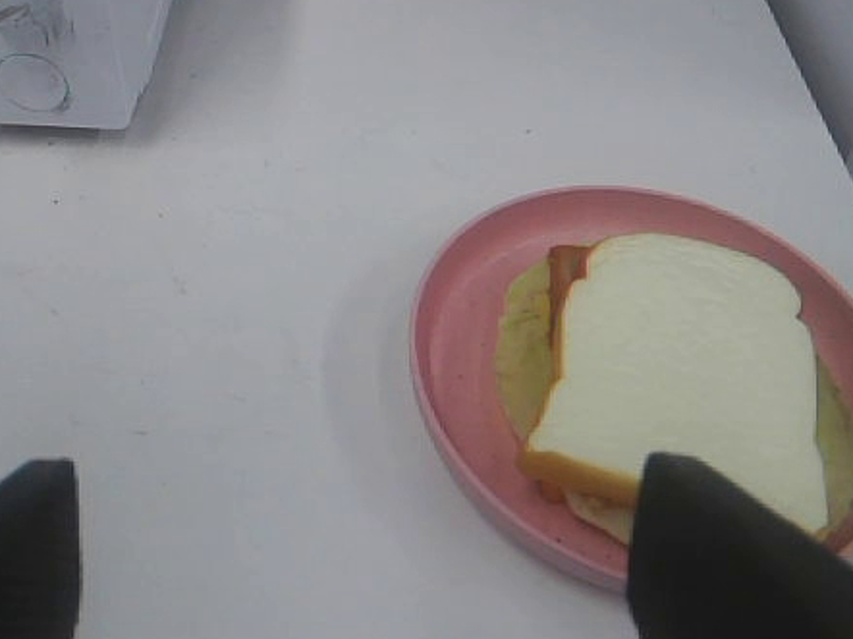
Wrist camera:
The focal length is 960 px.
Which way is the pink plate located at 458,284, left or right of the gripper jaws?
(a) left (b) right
b
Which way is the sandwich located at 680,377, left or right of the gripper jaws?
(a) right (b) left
a
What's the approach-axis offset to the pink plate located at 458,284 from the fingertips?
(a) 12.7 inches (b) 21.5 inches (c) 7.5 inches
a
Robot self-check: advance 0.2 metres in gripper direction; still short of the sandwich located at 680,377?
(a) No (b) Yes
b
